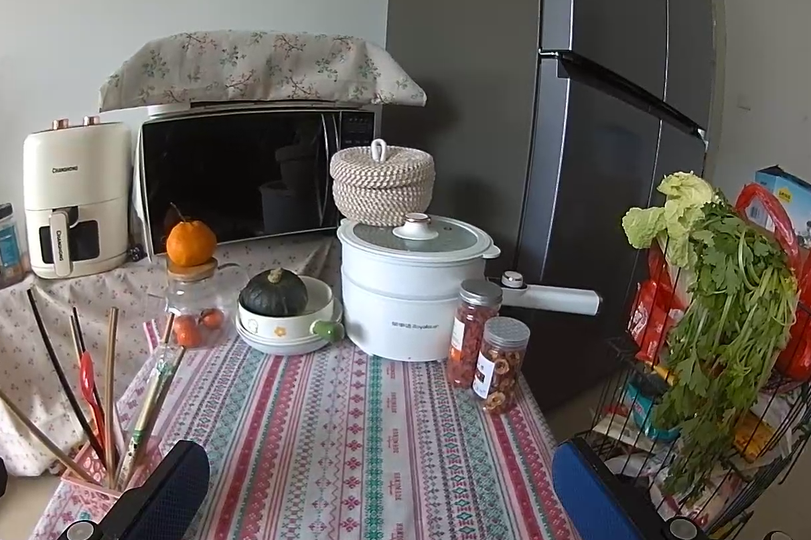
1. Imagine a barrier running down the left edge of the frame. Which would be nearer to it sideways, the dark squash or the red jar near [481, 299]?
The dark squash
2. Does a rightward nudge carry the dark squash away from the centre or toward the centre of the image?
Toward the centre
